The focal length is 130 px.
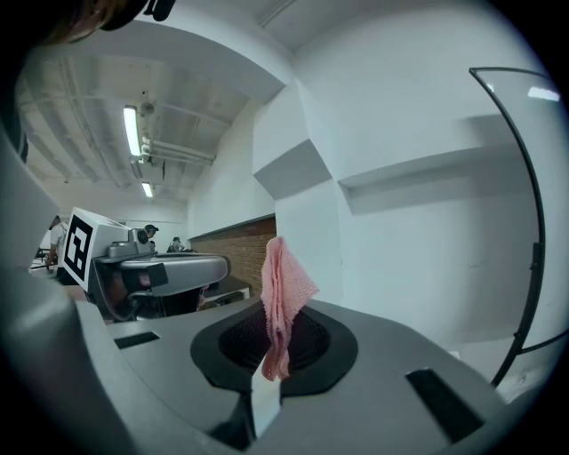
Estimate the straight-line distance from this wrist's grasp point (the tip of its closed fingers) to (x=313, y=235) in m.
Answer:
0.538

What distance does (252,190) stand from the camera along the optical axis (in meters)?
1.140

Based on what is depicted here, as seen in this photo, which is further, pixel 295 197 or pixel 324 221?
pixel 295 197

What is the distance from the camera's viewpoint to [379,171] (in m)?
0.469

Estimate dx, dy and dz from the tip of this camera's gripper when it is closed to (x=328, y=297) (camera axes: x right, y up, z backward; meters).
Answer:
(0.207, -0.259, -0.450)

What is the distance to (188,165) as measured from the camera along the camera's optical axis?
266.3 centimetres

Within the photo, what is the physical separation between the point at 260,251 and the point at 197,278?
3.861 ft

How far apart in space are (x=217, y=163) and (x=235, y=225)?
1322mm

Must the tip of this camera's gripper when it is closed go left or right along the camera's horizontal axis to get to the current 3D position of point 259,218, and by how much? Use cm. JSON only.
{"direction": "left", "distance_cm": 20.3}

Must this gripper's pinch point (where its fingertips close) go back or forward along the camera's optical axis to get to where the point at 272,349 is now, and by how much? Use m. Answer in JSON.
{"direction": "back", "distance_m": 0.019}

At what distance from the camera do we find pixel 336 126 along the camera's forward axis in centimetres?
55.9

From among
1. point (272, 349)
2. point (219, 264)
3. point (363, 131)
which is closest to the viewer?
point (272, 349)

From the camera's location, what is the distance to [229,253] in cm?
174.7

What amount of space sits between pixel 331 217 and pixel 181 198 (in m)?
5.603

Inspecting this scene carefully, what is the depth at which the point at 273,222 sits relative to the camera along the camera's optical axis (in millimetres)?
1127

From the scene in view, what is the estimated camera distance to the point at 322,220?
0.592 meters

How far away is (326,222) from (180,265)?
558mm

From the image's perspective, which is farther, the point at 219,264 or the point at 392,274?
the point at 392,274

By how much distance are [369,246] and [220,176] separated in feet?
6.461

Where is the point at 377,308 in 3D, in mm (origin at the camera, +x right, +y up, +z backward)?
(468, -404, -538)

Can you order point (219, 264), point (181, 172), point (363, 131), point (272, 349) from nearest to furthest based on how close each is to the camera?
1. point (272, 349)
2. point (219, 264)
3. point (363, 131)
4. point (181, 172)

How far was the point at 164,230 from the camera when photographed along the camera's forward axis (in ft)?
12.627

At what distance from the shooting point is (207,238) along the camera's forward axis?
2.566 meters

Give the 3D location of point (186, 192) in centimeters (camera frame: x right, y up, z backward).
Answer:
(-334.9, 124.1, -390.2)

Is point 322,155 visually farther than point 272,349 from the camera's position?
Yes

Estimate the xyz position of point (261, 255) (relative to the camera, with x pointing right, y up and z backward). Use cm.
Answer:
(-21.3, -25.2, -123.5)

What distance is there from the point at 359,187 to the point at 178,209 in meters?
5.667
